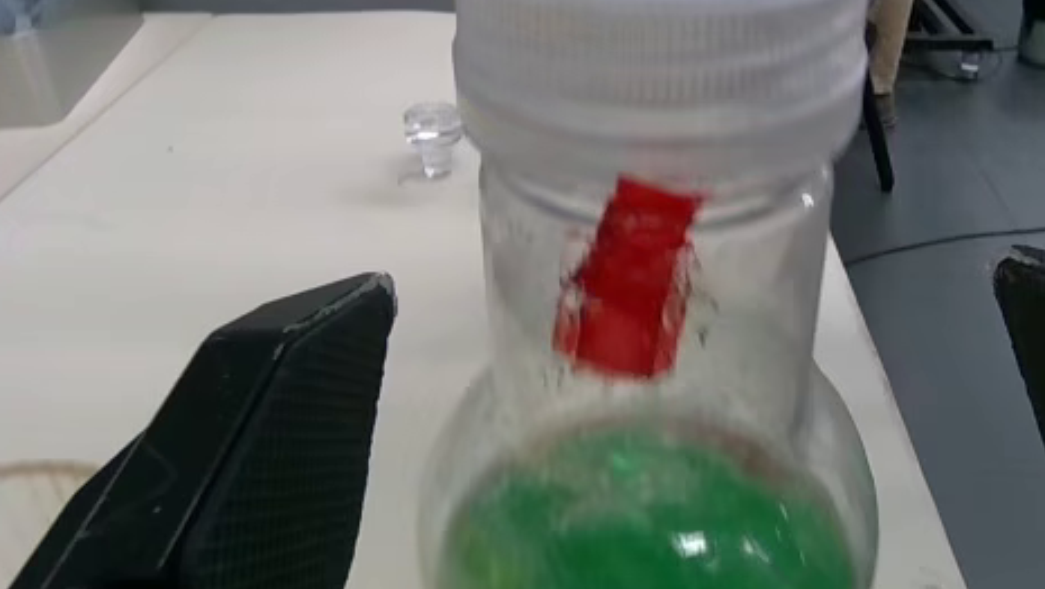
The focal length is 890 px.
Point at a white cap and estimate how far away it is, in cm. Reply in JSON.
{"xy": [661, 28], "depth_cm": 6.1}
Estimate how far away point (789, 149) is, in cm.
7.0
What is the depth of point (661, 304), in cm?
7.7
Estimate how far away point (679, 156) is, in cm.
6.6
